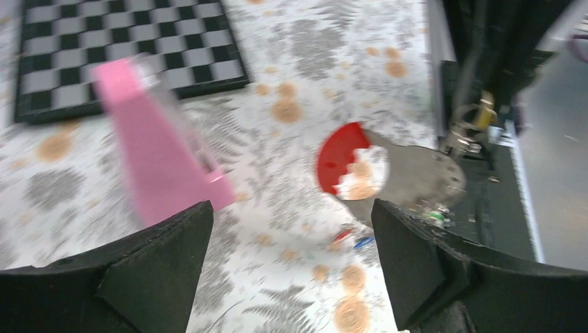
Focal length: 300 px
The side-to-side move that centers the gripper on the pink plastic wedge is 11 cm to the left.
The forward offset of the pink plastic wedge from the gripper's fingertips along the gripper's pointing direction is 9 cm.
